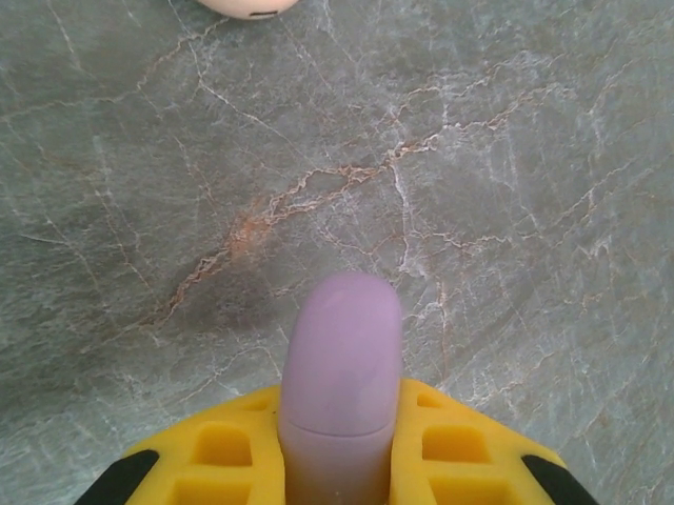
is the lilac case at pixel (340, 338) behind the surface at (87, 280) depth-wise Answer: No
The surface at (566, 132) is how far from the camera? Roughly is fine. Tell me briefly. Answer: About 21 cm.
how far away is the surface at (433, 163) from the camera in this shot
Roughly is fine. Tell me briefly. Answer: Roughly 16 cm from the viewpoint.
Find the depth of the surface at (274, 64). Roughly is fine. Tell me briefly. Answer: Close to 13 cm.
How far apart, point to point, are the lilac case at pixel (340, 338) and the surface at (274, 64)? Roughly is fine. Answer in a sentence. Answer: That's roughly 10 cm.
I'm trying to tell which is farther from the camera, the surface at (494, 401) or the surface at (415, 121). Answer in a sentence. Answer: The surface at (494, 401) sits farther back.
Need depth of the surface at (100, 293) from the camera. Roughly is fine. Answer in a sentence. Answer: The surface at (100, 293) sits about 11 cm away.
